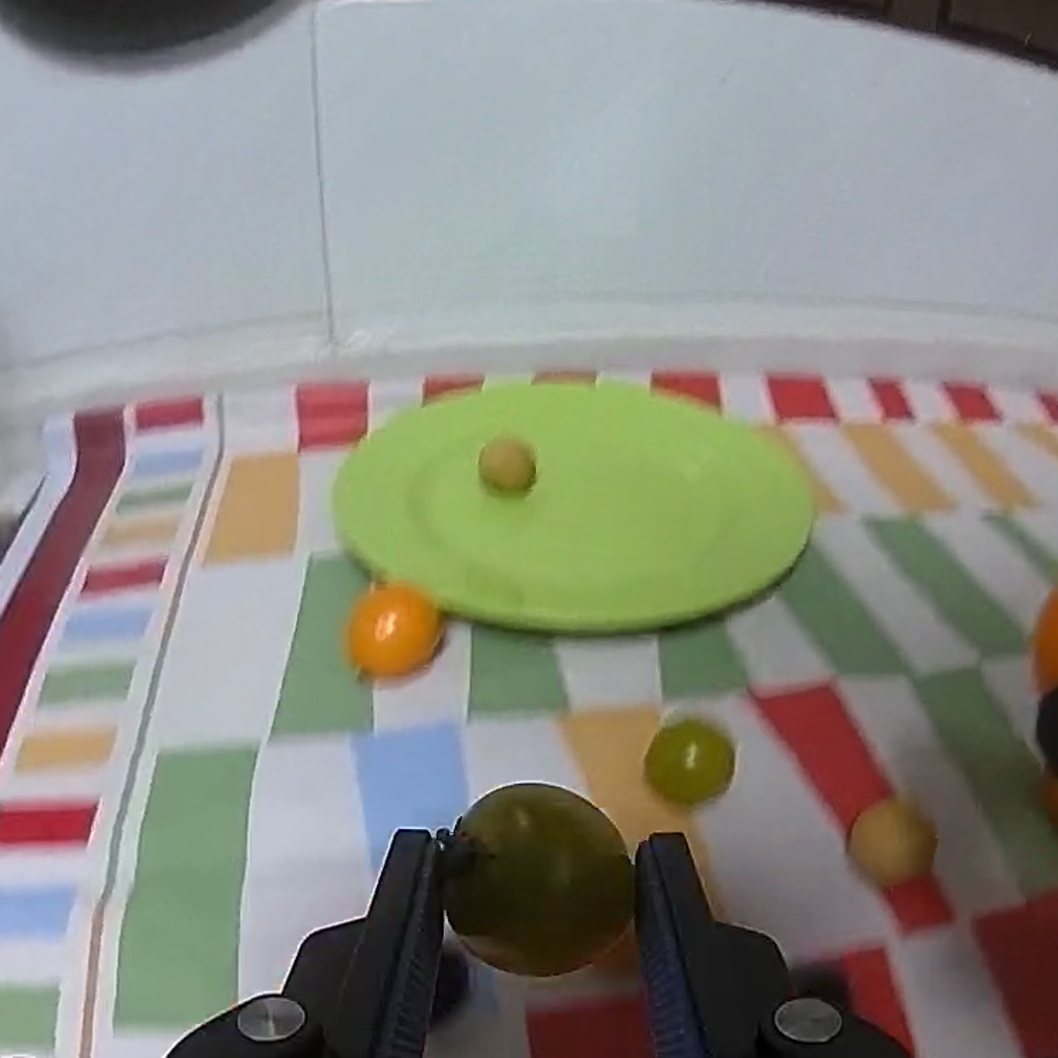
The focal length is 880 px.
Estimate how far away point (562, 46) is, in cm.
39.0
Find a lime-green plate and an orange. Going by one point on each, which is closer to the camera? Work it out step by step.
Lime-green plate: pixel (661, 514), depth ≈ 40.1 cm
Orange: pixel (393, 636), depth ≈ 30.3 cm
Comparison: 30.3 < 40.1
Closer to the camera: orange
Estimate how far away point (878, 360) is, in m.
0.52
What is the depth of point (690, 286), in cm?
49.3
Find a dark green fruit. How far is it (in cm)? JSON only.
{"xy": [543, 873], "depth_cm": 11.2}
